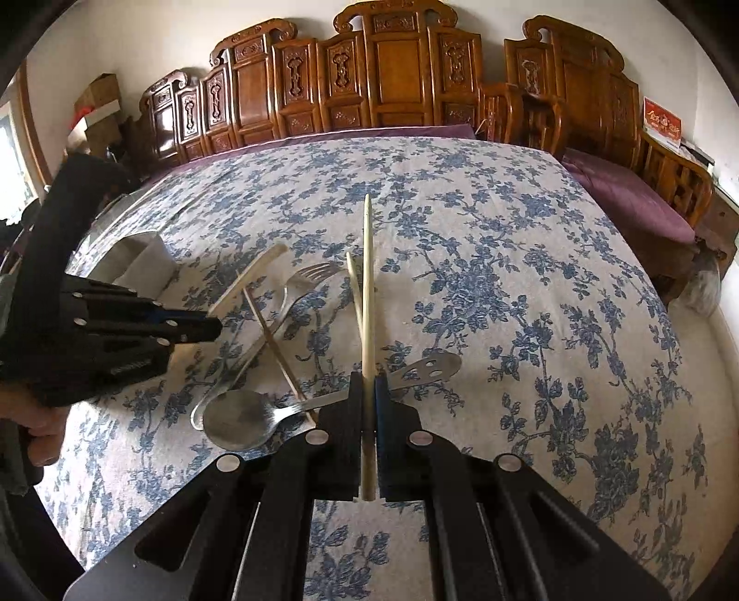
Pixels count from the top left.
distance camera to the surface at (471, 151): 0.44 metres
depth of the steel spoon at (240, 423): 0.15 metres
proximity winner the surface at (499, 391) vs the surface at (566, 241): The surface at (499, 391)
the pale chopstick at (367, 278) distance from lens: 0.17 metres
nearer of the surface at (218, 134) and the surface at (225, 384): The surface at (225, 384)
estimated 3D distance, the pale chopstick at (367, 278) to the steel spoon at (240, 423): 0.12 metres
